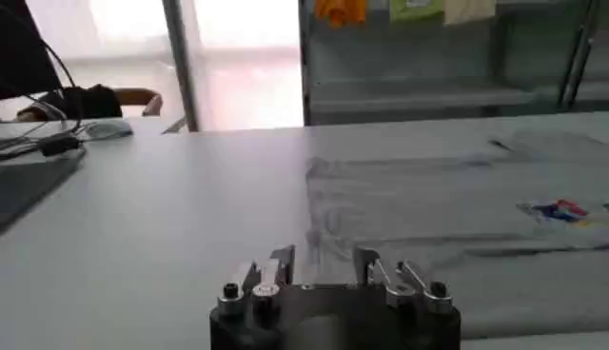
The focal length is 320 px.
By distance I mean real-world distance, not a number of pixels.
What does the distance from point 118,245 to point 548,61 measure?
1.51m

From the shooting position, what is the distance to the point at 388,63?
1535 mm

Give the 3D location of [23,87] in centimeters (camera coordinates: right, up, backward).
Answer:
(-72.7, 23.7, -80.3)

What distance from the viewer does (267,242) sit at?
34.7 cm

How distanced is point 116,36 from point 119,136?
1.33 metres

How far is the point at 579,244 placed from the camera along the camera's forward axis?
31.2cm

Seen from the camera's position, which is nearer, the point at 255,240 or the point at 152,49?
the point at 255,240

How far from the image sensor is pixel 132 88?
5.617ft

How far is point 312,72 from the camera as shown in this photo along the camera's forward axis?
1.55 metres

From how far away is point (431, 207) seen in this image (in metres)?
0.39

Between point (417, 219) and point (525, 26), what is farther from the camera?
point (525, 26)

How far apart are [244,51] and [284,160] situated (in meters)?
1.36

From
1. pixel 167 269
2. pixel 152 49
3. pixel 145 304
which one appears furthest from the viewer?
pixel 152 49

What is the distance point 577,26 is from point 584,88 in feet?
1.10

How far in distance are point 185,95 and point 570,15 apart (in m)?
1.79

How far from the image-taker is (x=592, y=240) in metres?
0.32

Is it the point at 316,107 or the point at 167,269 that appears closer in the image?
the point at 167,269

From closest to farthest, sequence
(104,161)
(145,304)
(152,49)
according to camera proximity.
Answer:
(145,304)
(104,161)
(152,49)

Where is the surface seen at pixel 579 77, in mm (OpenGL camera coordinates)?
(977, 361, -1110)

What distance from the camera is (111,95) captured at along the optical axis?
164.5cm

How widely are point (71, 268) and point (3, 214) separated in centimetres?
19.3

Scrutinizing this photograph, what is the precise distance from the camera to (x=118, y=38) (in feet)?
5.67

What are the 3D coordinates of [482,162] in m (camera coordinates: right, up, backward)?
(0.290, 0.027, -0.510)
